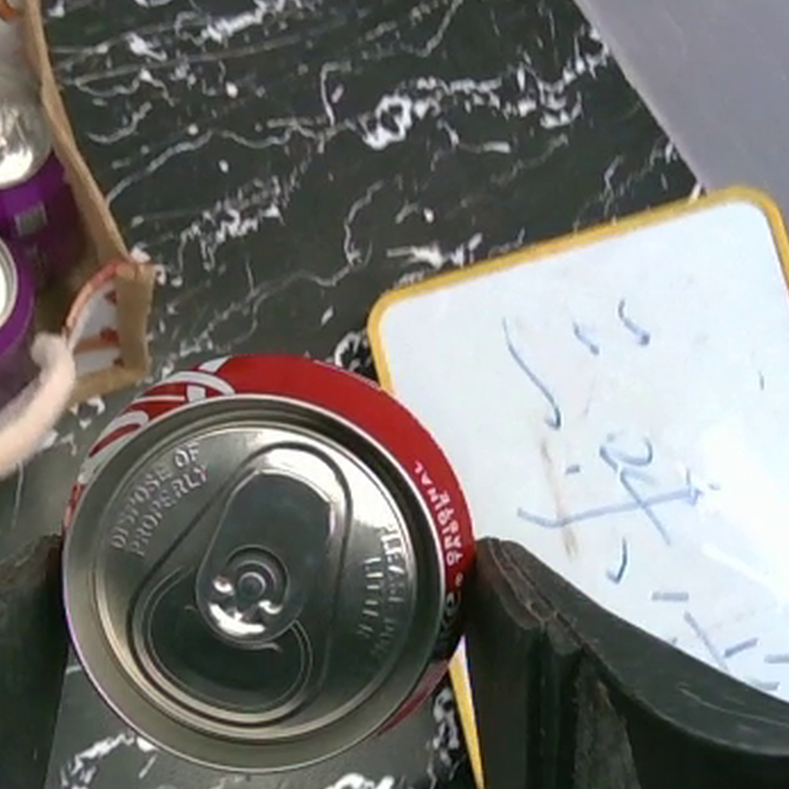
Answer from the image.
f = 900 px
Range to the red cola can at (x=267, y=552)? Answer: 13 centimeters.
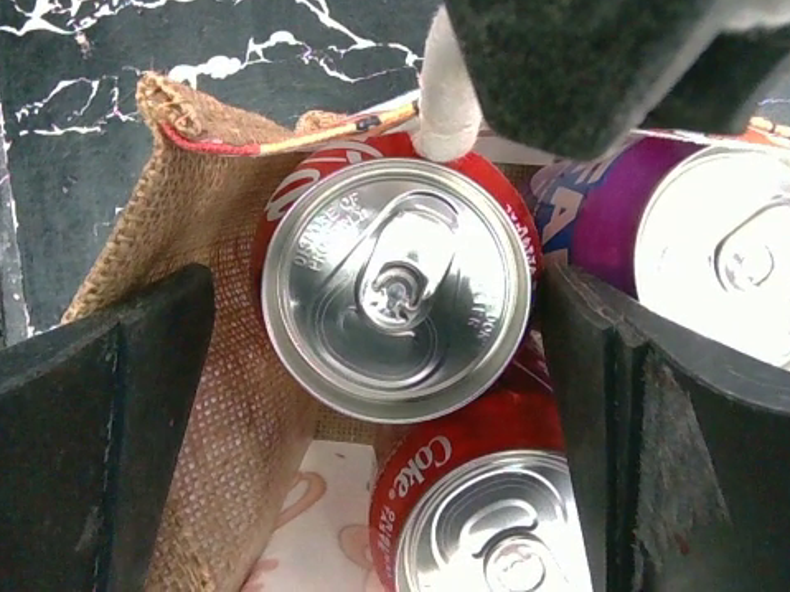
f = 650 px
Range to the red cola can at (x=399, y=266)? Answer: 13 centimeters.
